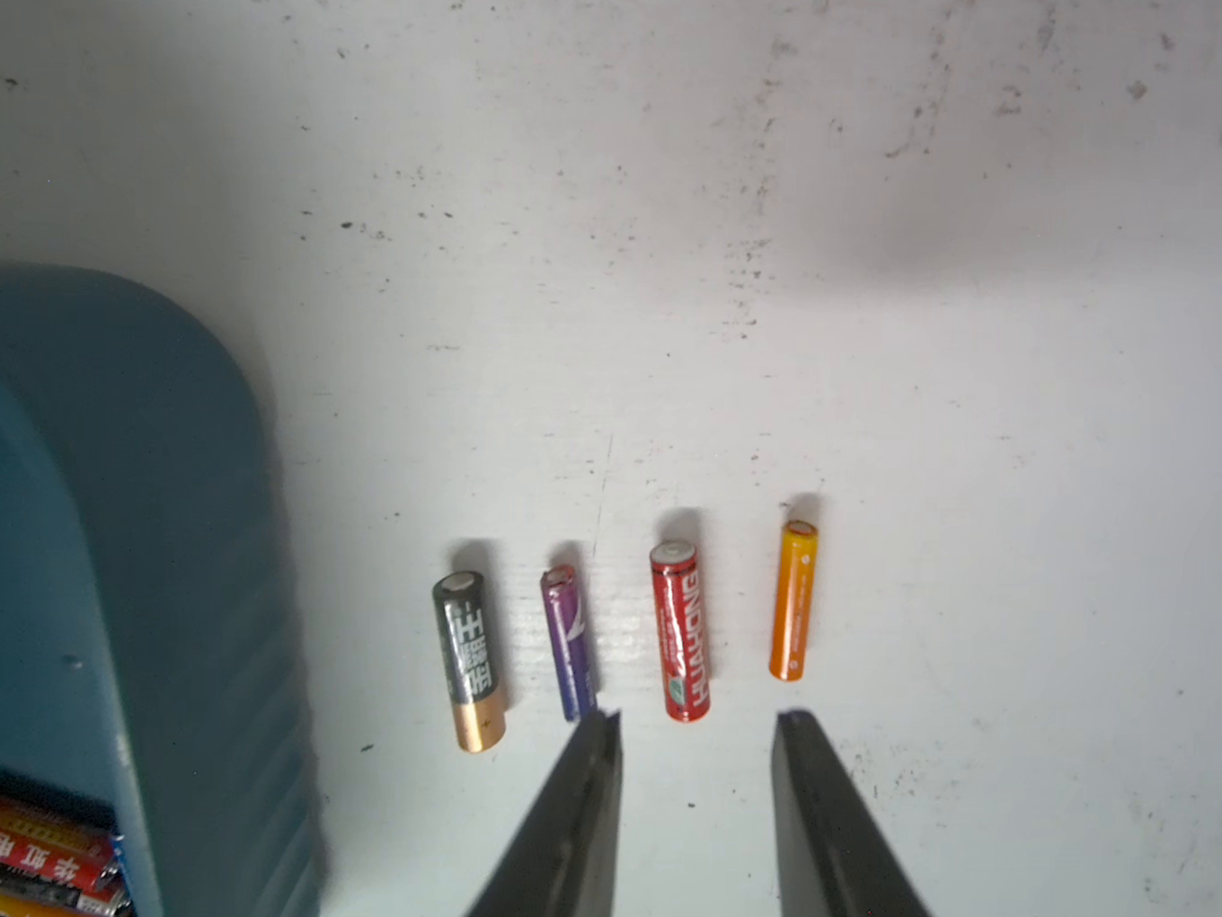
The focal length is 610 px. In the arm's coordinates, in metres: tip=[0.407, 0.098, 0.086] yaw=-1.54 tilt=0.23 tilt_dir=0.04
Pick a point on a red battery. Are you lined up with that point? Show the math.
Red battery: at (677, 596)
Where the gripper would land: (688, 521)
Offset right in the picture: about -0.002 m
Offset up in the picture: about -0.015 m
Picture right, in the arm's axes = (cos(yaw), sin(yaw)) = (cos(-1.54), sin(-1.54)) = (0.031, -1.000)
Picture up, in the arm's axes = (-sin(yaw), cos(yaw)) = (1.000, 0.031)
Move = offset right * picture right + offset up * picture up = -0.002 * (0.031, -1.000) + (-0.015) * (1.000, 0.031) = (-0.015, 0.002) m
Target = tip + move = (0.407, 0.098) + (-0.015, 0.002) = (0.392, 0.100) m
Length of the move = sqrt((-0.015)^2 + 0.002^2) = 0.015 m
Lined up (within 0.02 m)? 0.015 < 0.02, so yes
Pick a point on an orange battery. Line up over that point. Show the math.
Orange battery: at (798, 558)
Where the gripper would land: (688, 521)
Offset right in the picture: about 0.031 m
Offset up in the picture: about -0.007 m
Picture right, in the arm's axes = (cos(yaw), sin(yaw)) = (cos(-1.54), sin(-1.54)) = (0.031, -1.000)
Picture up, in the arm's axes = (-sin(yaw), cos(yaw)) = (1.000, 0.031)
Move = offset right * picture right + offset up * picture up = 0.031 * (0.031, -1.000) + (-0.007) * (1.000, 0.031) = (-0.006, -0.031) m
Target = tip + move = (0.407, 0.098) + (-0.006, -0.031) = (0.401, 0.067) m
Length of the move = sqrt((-0.006)^2 + (-0.031)^2) = 0.032 m
Lined up before the move (within 0.02 m)? 0.032 >= 0.02, so no
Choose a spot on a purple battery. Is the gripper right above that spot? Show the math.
Purple battery: at (564, 608)
Where the gripper would land: (688, 521)
Offset right in the picture: about -0.035 m
Offset up in the picture: about -0.021 m
Picture right, in the arm's axes = (cos(yaw), sin(yaw)) = (cos(-1.54), sin(-1.54)) = (0.031, -1.000)
Picture up, in the arm's axes = (-sin(yaw), cos(yaw)) = (1.000, 0.031)
Move = offset right * picture right + offset up * picture up = -0.035 * (0.031, -1.000) + (-0.021) * (1.000, 0.031) = (-0.022, 0.034) m
Target = tip + move = (0.407, 0.098) + (-0.022, 0.034) = (0.385, 0.132) m
Length of the move = sqrt((-0.022)^2 + 0.034^2) = 0.040 m
Lined up (within 0.02 m)? 0.040 >= 0.02, so no
